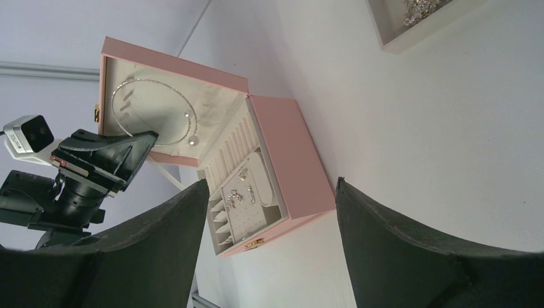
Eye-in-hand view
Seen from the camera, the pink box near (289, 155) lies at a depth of 347mm.
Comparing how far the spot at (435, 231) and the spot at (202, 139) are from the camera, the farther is the spot at (202, 139).
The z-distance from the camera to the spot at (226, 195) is 451mm.
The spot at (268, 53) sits 452mm from the camera.
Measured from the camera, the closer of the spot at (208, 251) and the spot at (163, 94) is the spot at (163, 94).
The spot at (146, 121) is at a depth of 402mm.
